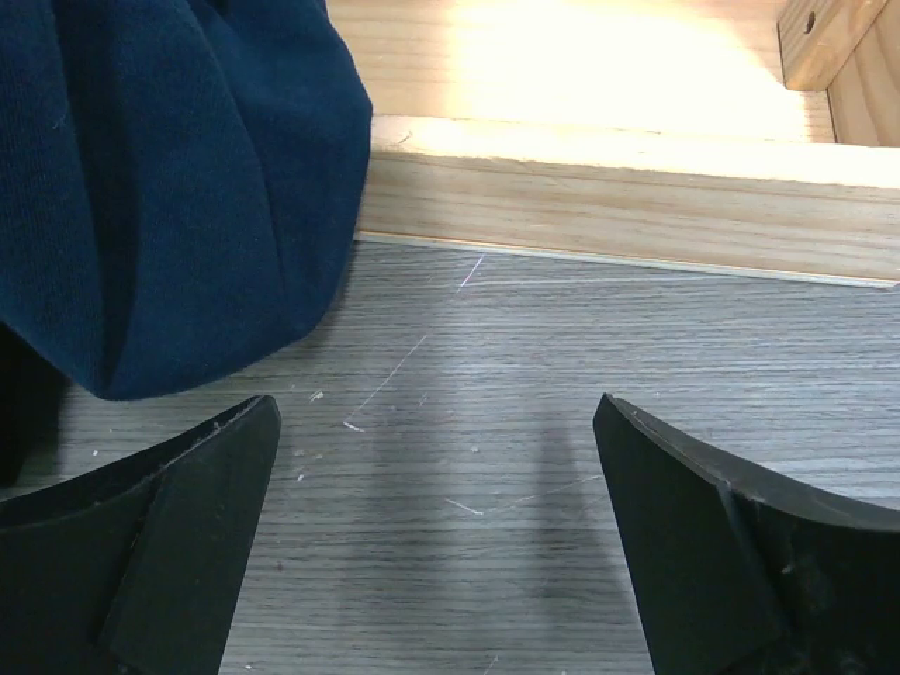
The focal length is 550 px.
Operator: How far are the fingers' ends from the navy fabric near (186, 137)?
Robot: 89 mm
